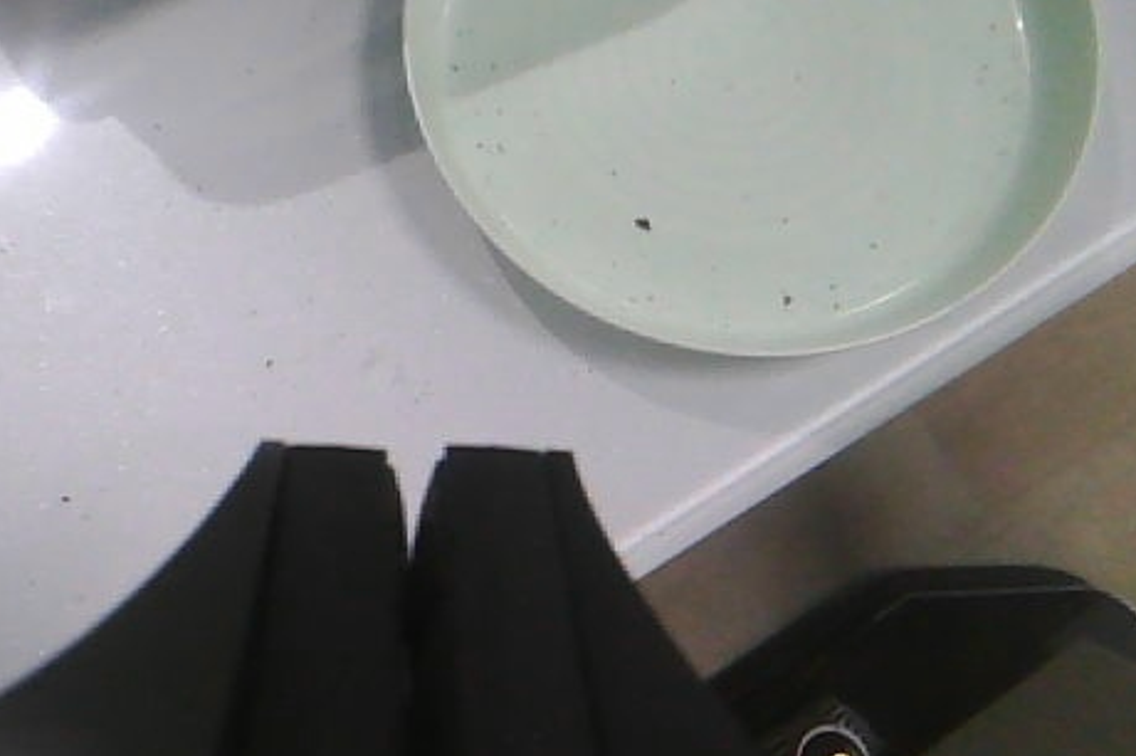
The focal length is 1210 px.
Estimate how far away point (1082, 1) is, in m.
0.33
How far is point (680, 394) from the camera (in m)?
0.32
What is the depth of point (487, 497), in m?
0.10
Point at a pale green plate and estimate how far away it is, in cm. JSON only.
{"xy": [751, 23], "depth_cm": 34.5}
